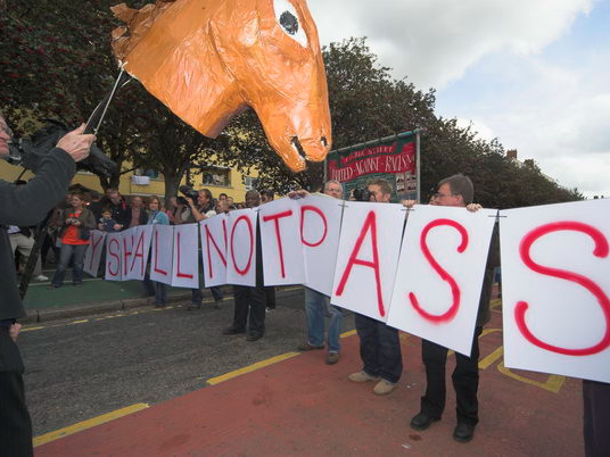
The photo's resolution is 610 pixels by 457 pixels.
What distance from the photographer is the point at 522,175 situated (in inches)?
1397

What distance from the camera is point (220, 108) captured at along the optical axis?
2.32 m

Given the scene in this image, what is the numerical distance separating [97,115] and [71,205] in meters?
7.38

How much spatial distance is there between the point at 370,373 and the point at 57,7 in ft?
43.8

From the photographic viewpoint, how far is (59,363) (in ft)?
14.0

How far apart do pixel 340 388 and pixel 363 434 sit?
0.80 m

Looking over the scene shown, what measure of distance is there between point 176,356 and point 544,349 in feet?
12.2

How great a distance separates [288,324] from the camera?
5.83 metres

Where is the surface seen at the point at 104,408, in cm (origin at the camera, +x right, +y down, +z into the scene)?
(-164, 148, 319)

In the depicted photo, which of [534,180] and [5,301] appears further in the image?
[534,180]

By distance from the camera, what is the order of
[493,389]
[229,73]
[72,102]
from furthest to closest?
[72,102]
[493,389]
[229,73]

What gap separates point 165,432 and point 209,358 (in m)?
1.53

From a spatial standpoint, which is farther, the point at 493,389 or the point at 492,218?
the point at 493,389

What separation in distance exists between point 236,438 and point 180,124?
1273cm

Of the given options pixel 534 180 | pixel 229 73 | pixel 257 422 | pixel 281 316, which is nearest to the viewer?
pixel 229 73

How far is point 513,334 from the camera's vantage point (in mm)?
2289

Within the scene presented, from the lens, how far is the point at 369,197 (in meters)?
4.20

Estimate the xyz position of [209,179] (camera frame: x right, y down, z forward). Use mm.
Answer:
(-7833, -4091, 31881)

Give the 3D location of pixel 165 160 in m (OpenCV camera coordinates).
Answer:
(-5.68, -2.77, 15.81)

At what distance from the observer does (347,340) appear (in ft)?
16.6

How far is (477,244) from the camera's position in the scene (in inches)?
101

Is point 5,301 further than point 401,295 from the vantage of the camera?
No

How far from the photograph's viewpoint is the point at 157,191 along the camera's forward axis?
95.7ft
